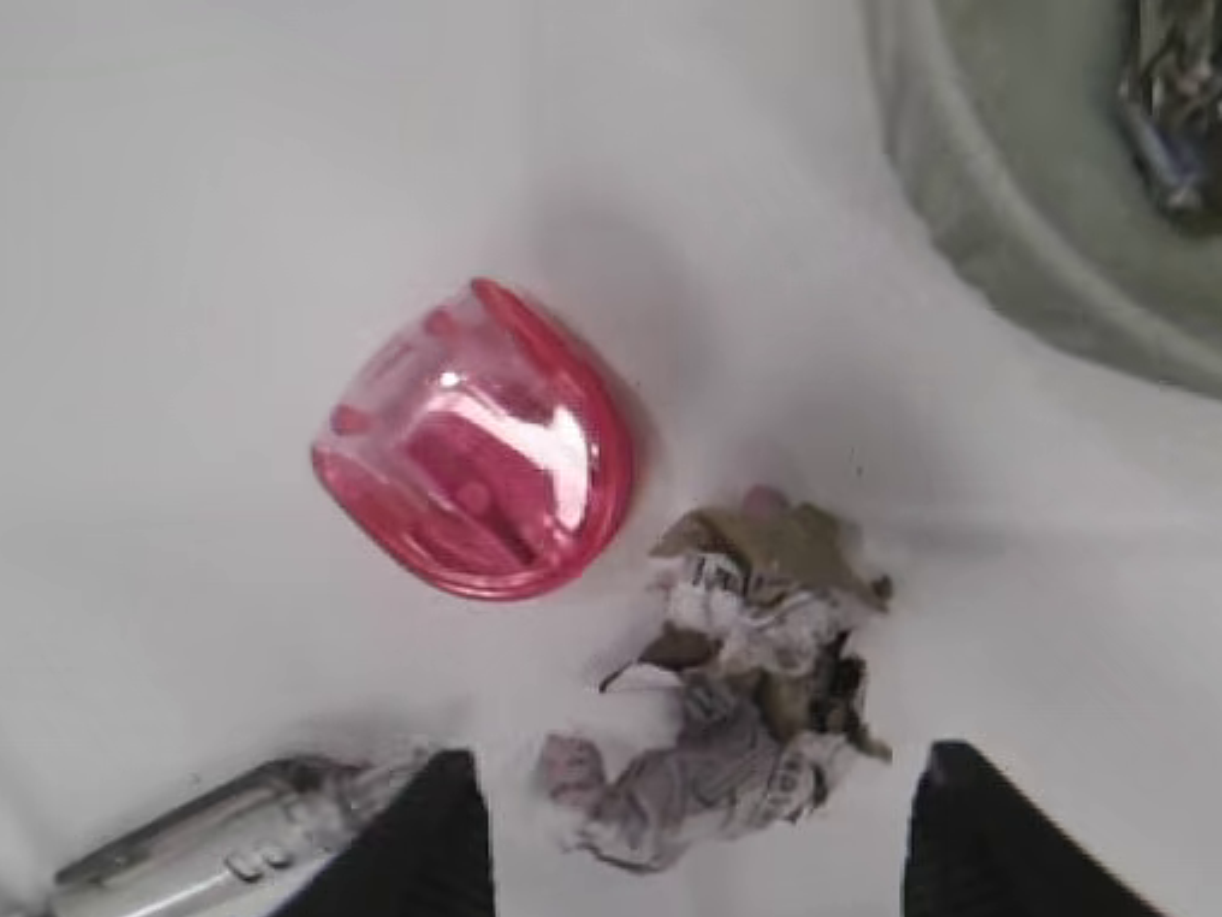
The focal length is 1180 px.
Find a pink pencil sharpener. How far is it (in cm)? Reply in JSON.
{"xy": [477, 439], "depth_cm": 15.9}
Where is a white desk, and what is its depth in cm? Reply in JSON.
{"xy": [220, 217], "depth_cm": 17.3}
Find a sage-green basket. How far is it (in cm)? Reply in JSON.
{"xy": [1011, 229], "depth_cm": 16.5}
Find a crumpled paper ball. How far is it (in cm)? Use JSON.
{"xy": [722, 699], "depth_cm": 16.0}
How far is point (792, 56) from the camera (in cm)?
16.6
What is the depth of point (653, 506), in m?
0.173
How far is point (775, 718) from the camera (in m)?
0.155
